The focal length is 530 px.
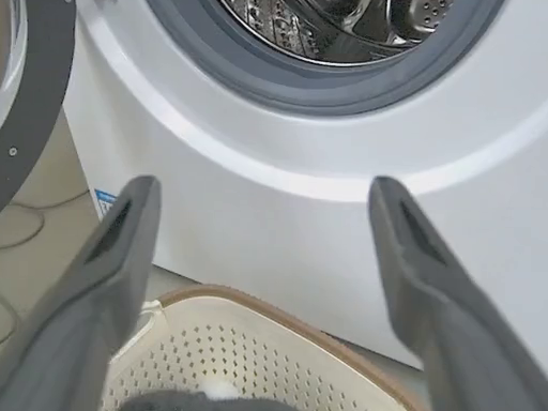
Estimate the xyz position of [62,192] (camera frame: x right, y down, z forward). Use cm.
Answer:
(-38.7, -2.5, 95.2)

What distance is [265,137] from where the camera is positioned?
519 millimetres

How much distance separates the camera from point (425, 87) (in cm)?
41.5

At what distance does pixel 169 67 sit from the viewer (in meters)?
0.53

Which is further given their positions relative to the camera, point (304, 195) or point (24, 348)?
point (304, 195)

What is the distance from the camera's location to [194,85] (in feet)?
1.72

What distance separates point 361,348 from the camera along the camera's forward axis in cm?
63.2

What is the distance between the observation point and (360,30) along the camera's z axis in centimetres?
79.8

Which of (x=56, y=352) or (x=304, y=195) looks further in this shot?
(x=304, y=195)

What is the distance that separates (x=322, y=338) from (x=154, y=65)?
31.8 centimetres

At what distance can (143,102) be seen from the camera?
55.2cm

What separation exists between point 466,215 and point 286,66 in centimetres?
21.4

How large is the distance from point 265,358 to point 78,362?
48.9 centimetres

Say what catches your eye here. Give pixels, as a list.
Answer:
- door (42,49)

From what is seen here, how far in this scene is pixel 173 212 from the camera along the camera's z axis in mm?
637

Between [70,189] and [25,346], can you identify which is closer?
[25,346]

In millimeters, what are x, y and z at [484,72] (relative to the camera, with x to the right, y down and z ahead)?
(155, -98, 384)

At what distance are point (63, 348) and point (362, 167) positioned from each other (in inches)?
16.87
